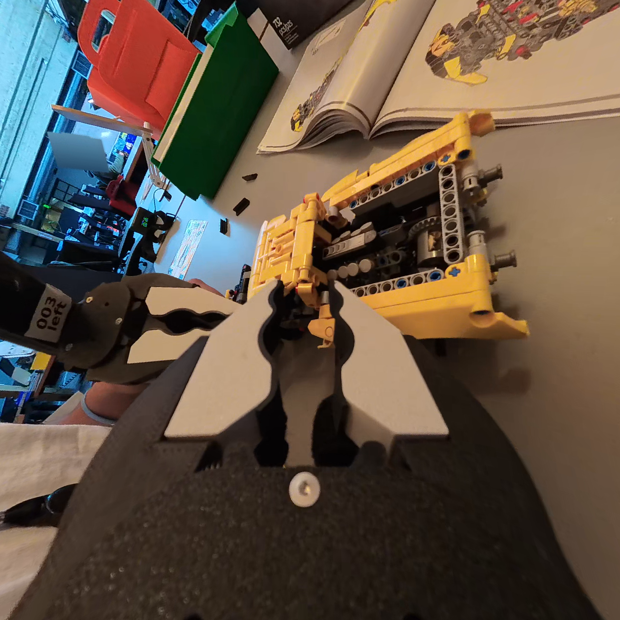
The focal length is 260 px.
Seen from the camera, the green box at pixel <218, 110> lies at a depth of 18 inches.
As for the point at <268, 267> and the point at <233, 496>, the farther away is the point at <268, 267>.
Of the point at <563, 112> and the point at <539, 427>, the lower depth value goes to the point at <539, 427>.
In this image, the depth of the point at <215, 160> is roughly 19 inches.
Of the point at <521, 419> and the point at <170, 353>, the one farther from the camera is the point at <170, 353>.
Measured in 3D, the distance from the green box at pixel <218, 110> to the point at <563, 112> is 19 inches.
